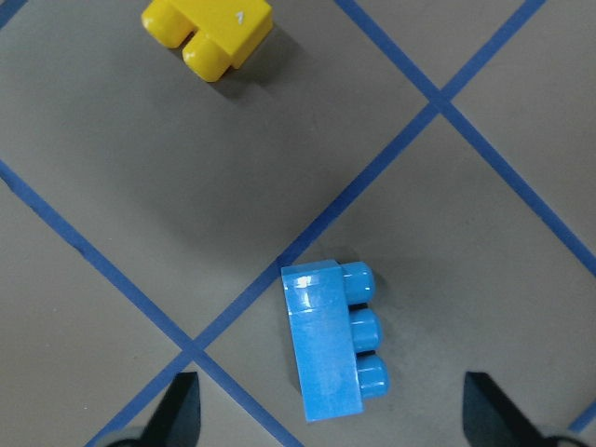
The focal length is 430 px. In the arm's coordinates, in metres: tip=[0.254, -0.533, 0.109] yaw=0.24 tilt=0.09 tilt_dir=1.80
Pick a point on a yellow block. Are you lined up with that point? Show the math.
Yellow block: pixel (228, 28)
Spot straight below the gripper: (322, 316)
Gap right in the image ≈ -0.052 m
Gap up in the image ≈ 0.172 m
Image right, in the arm's axes = (cos(yaw), sin(yaw)) = (cos(0.24), sin(0.24)) = (0.971, 0.238)
Image up, in the arm's axes = (-sin(yaw), cos(yaw)) = (-0.238, 0.971)
Move = gap right * image right + gap up * image up = -0.052 * (0.971, 0.238) + 0.172 * (-0.238, 0.971) = (-0.091, 0.155) m
Target = tip + move = (0.254, -0.533) + (-0.091, 0.155) = (0.163, -0.378) m
Length of the move = sqrt((-0.091)^2 + 0.155^2) = 0.180 m
Lined up (within 0.02 m)? 0.180 >= 0.02, so no
